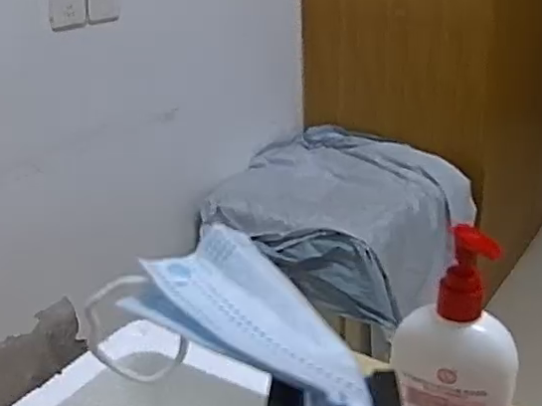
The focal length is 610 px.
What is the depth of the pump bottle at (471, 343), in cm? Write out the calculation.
Actual span ≈ 7.4 cm
Edges: (397, 327), (517, 353)
Span in pixels = √((517 - 397)² + (353 - 327)²) = 123 px
Distance from the camera = focal length × actual span / span in pixels = 610 × 7.4 / 123 = 36.7 cm
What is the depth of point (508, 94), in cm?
168.7
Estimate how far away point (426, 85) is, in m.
1.62
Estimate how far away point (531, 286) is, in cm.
210.7
